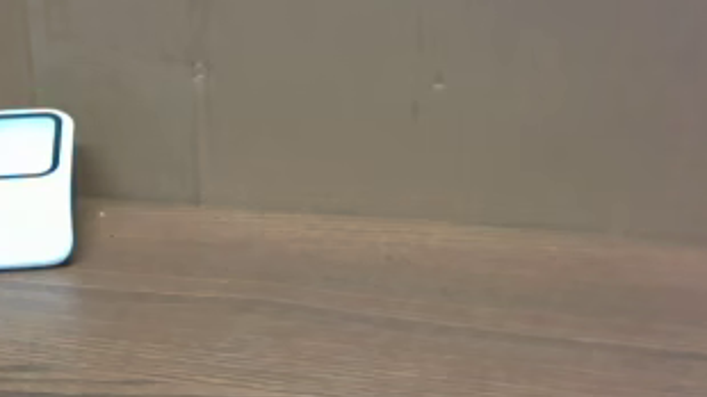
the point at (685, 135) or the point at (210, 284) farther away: point at (685, 135)
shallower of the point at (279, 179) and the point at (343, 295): point at (343, 295)
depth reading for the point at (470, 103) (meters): 0.602
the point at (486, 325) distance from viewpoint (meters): 0.491
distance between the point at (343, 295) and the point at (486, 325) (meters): 0.095
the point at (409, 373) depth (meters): 0.436
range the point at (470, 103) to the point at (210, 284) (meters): 0.247
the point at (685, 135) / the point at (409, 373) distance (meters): 0.305
